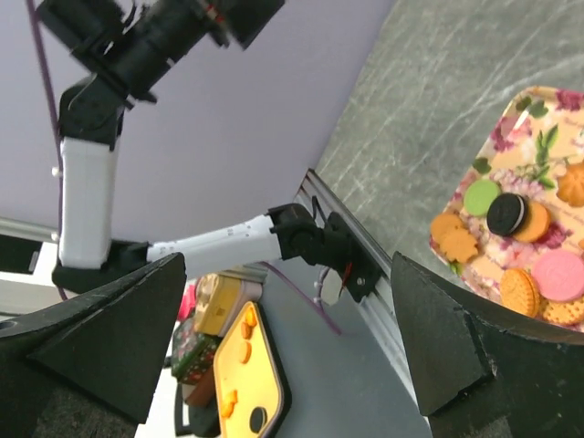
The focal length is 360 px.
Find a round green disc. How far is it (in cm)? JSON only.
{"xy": [481, 193], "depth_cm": 40.7}
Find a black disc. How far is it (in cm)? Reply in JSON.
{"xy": [507, 210], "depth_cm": 35.9}
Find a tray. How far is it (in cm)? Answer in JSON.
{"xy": [536, 139], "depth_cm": 37.3}
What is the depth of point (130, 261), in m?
0.52
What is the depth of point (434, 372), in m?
0.10
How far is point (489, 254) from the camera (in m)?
0.39
